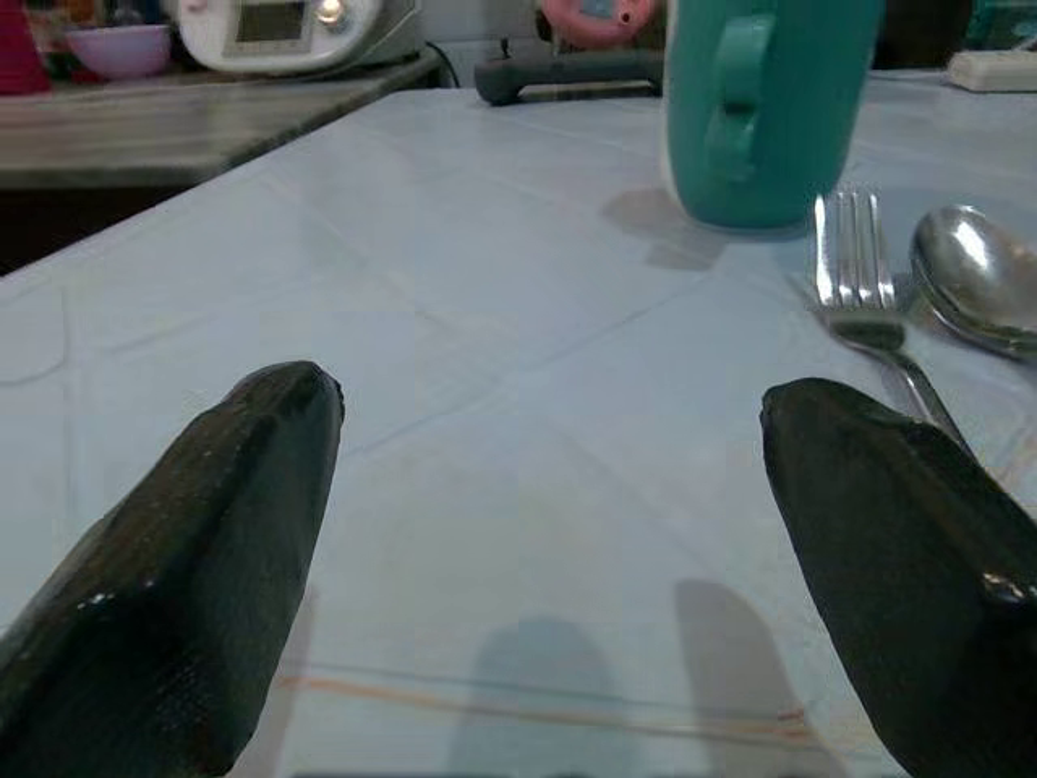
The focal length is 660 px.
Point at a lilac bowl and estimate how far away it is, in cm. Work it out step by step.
Pixel: (117, 52)
Edge pixels: (74, 56), (168, 49)
Apparent size = √((168 − 74)² + (56 − 49)²) = 94 px
True size ≈ 12.9 cm
Distance from the camera = focal length × true size ÷ apparent size = 660 × 12.9 ÷ 94 = 90.6 cm
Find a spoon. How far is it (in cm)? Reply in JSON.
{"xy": [974, 268], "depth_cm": 21.3}
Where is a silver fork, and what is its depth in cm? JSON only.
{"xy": [854, 279], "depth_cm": 22.8}
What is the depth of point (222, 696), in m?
0.06
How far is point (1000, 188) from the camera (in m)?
0.33
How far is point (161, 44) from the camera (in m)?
0.94
